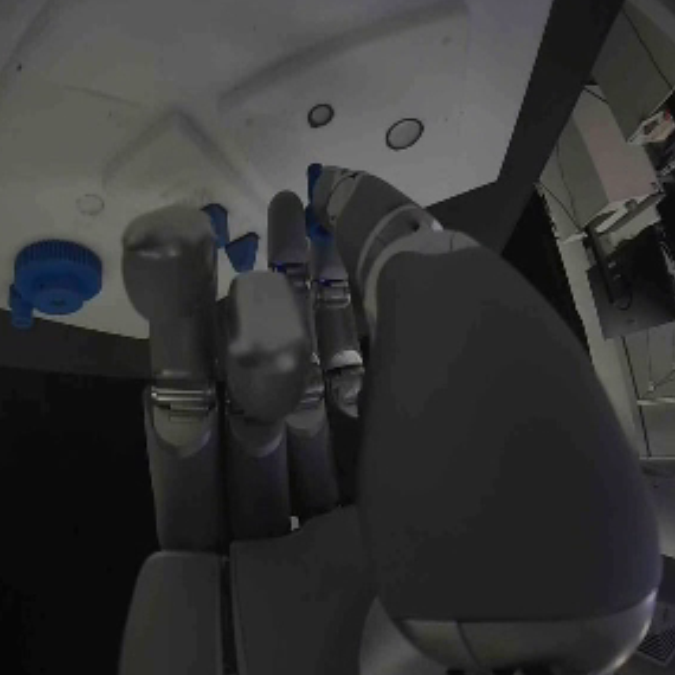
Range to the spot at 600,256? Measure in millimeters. Approx. 1114 mm
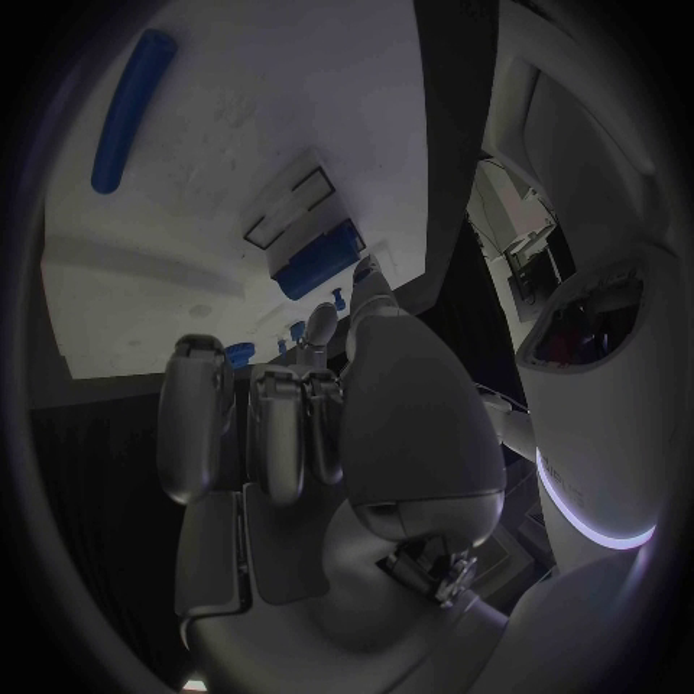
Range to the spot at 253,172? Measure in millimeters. Approx. 80 mm
